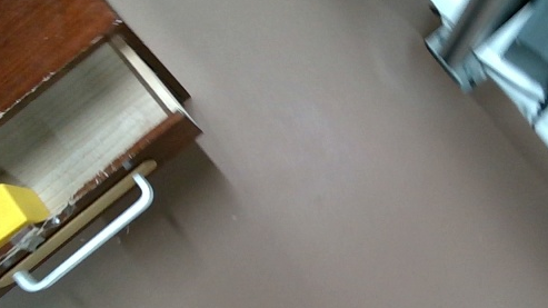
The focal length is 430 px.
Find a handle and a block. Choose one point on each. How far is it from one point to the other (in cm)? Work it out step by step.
Handle: at (19, 275), depth ≈ 45.4 cm
Block: at (7, 208), depth ≈ 43.0 cm
Offset in the image plane ≈ 7.1 cm
Depth offset = 45.4 - 43.0 = 2.4 cm
Straight-line distance = √(offset in the image plane² + depth offset²) = √(7.1² + 2.4²) = 7.5 cm
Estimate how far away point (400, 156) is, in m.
0.610
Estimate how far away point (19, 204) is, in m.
0.436
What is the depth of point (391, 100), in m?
0.617
